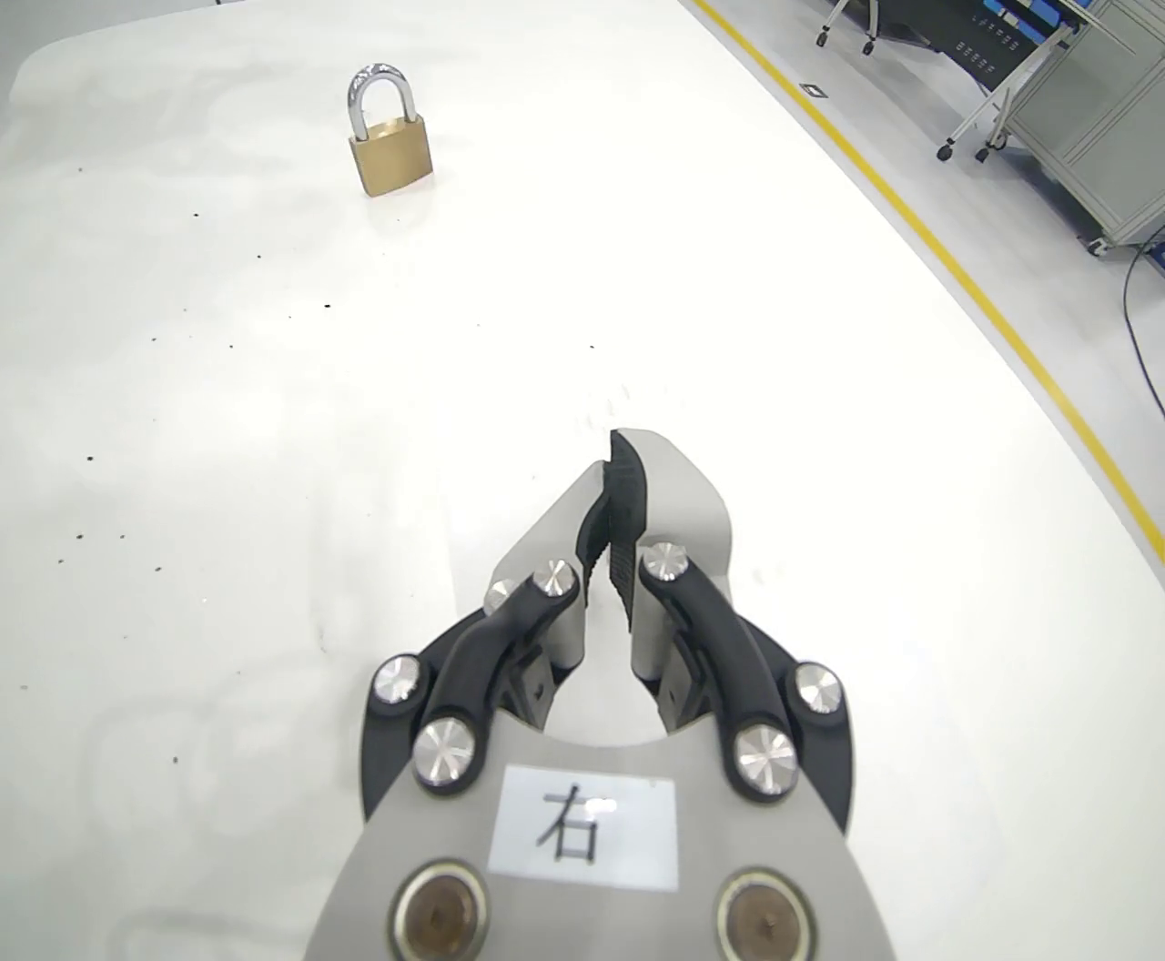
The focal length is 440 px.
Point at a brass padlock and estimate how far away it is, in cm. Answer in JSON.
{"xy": [391, 145], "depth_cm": 23.8}
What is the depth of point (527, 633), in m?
0.077
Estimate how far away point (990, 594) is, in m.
0.207
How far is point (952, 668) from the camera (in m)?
0.188
